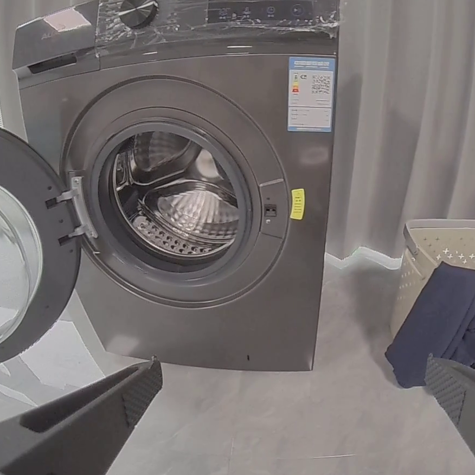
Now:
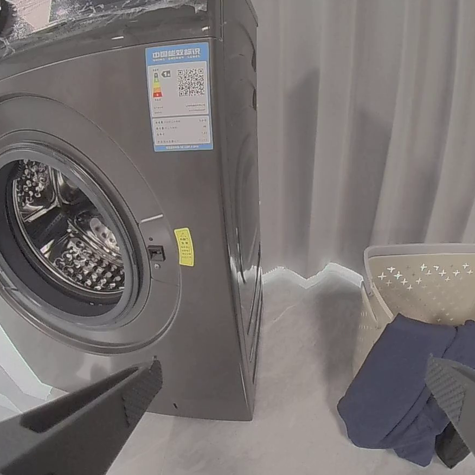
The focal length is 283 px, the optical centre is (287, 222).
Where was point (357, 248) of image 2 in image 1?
[385, 232]
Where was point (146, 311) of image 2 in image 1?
[249, 262]
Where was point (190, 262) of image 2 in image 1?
[299, 216]
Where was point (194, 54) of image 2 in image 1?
[325, 65]
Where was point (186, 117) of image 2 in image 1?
[314, 108]
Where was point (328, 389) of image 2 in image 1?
[371, 346]
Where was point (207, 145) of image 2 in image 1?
[328, 129]
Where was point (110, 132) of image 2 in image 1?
[252, 114]
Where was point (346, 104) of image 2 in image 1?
[380, 106]
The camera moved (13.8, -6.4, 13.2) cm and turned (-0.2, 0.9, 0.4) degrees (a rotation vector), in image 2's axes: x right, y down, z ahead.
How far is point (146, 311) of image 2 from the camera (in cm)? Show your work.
In image 1: (249, 262)
Lens distortion: too large to triangulate
Estimated depth ≈ 40.1 cm
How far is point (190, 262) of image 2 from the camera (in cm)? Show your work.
In image 1: (299, 216)
Lens distortion: small
With the camera's turn undone = (299, 216) rotated by (0.2, -0.9, -0.4) degrees = (295, 215)
Parallax in x = 295 - 190 = 105 px
Pixels from centre = 295 - 287 = 8 px
Depth = (focal length × move right - pixels from centre × move ahead) / parallax = (283 × 13.8 - 8 × 13.2) / 105 = (3905.4 - 105.6) / 105 = 3799.8 / 105 = 36.2 cm
